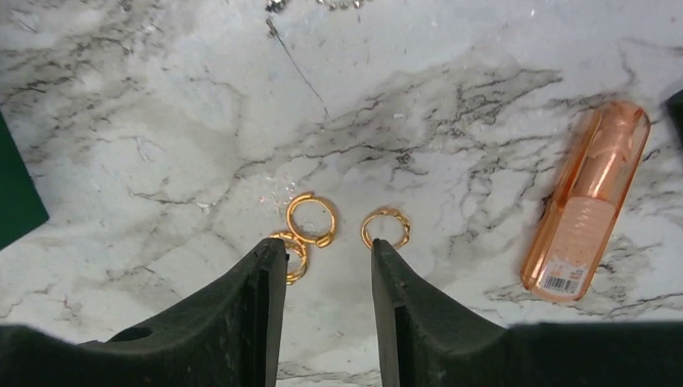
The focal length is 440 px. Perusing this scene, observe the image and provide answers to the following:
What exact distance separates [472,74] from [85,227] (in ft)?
0.61

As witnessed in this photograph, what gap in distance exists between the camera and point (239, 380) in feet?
0.30

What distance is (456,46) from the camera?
0.17m

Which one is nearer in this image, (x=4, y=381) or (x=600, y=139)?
(x=4, y=381)

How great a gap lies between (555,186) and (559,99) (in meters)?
0.04

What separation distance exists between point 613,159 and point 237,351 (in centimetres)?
15.2

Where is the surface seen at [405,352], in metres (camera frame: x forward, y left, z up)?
(0.076, -0.011, -0.027)

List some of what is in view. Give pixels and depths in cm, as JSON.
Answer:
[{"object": "orange marker", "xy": [587, 201], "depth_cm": 17.2}]

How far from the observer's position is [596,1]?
0.16 meters

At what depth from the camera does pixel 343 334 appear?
22.0 centimetres

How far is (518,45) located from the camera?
16.4 centimetres

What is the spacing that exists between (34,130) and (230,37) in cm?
9.8

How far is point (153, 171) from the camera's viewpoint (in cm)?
19.4

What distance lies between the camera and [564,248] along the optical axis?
179mm

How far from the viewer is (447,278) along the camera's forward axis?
0.668 ft

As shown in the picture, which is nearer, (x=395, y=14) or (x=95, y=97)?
(x=395, y=14)

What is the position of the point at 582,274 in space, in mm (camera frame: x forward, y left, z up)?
(182, -100, -34)

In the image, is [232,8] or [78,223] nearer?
[232,8]
